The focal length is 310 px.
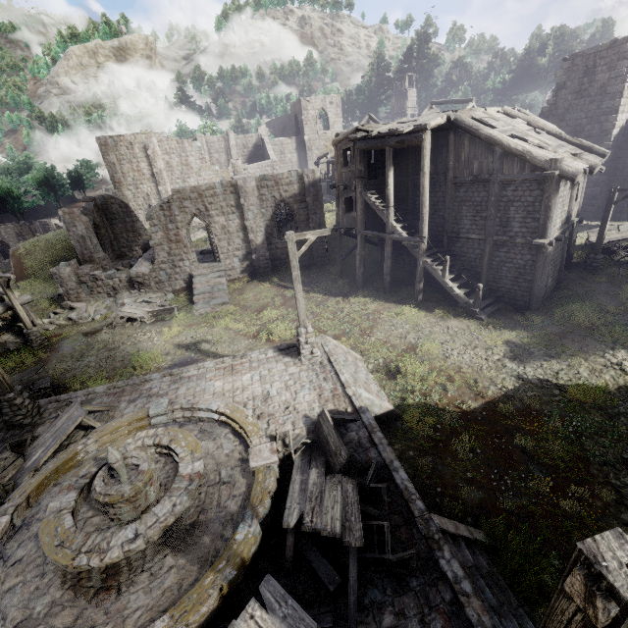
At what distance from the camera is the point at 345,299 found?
68.5 feet

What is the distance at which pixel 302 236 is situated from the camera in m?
10.5

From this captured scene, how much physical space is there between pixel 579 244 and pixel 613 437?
16282 millimetres

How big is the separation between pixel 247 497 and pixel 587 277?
66.2 feet

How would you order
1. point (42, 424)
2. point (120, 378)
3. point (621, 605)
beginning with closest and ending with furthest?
1. point (621, 605)
2. point (42, 424)
3. point (120, 378)

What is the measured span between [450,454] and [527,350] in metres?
6.98

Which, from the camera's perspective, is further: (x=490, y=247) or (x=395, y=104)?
(x=395, y=104)

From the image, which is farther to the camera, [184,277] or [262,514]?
[184,277]

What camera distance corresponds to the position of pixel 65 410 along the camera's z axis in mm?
9898

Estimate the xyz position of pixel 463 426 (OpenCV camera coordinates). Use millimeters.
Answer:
(4911, 3687, 10305)

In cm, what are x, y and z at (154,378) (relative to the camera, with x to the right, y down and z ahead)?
(-615, 248, 1211)

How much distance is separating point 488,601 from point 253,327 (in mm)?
14832

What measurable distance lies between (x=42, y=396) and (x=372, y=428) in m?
15.4

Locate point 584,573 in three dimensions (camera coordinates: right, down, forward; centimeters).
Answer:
(142, 136, 165)

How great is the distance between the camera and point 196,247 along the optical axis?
3184cm

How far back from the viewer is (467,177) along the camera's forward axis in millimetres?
16359

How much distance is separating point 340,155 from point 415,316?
1125 cm

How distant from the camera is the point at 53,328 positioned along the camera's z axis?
21.6m

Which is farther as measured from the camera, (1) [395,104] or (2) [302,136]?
(1) [395,104]

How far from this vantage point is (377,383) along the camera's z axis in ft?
41.6

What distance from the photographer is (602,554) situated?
5.36 ft

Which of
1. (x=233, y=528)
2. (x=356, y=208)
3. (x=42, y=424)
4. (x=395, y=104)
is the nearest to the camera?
(x=233, y=528)

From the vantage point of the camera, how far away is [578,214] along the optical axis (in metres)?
17.1
